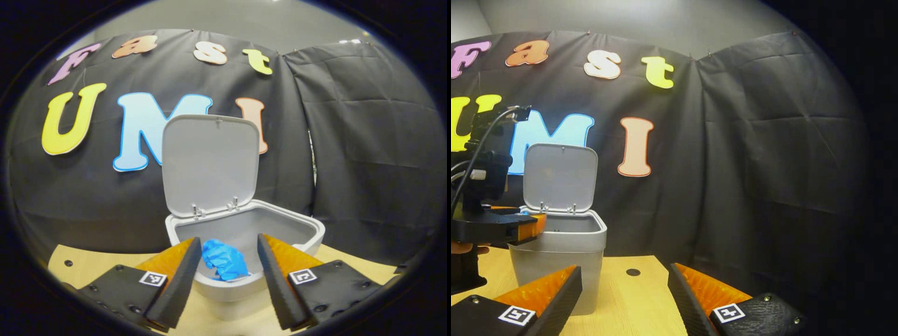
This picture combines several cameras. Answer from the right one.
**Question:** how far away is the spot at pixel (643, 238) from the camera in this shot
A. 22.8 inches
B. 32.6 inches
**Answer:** B

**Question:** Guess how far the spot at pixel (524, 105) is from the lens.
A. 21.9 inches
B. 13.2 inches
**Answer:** A

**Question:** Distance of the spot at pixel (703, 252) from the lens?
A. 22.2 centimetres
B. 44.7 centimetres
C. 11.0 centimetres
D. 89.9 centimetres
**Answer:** D

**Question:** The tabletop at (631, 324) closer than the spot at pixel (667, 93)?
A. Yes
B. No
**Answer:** A

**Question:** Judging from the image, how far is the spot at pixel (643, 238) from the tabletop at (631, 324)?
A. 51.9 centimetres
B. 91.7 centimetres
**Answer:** A

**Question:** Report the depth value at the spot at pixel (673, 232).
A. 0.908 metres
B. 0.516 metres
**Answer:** A

